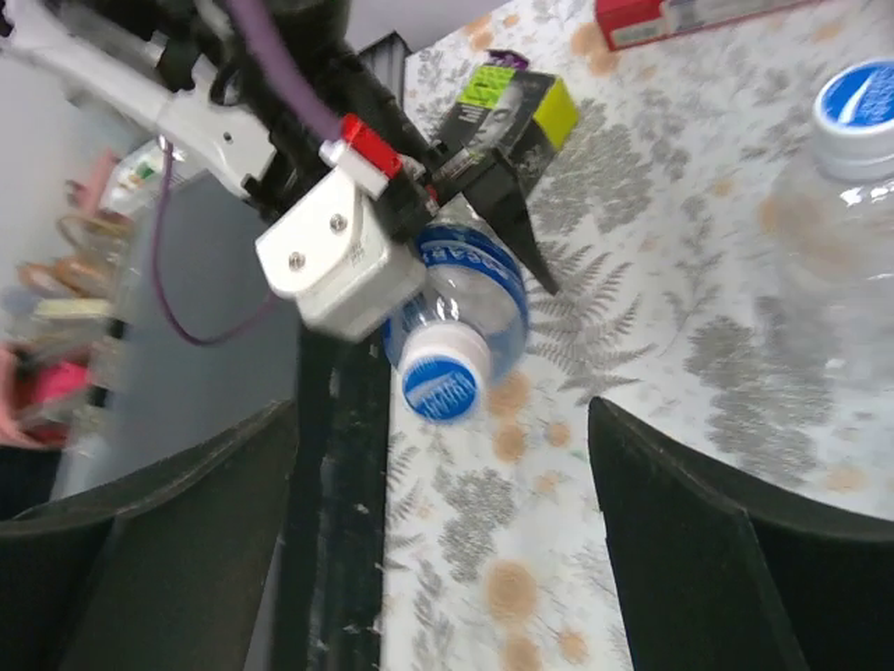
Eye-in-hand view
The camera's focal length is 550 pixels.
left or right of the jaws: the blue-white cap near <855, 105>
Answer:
right
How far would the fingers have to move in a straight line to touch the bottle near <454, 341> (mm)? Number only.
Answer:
35
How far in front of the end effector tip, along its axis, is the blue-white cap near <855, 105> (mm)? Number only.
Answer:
85
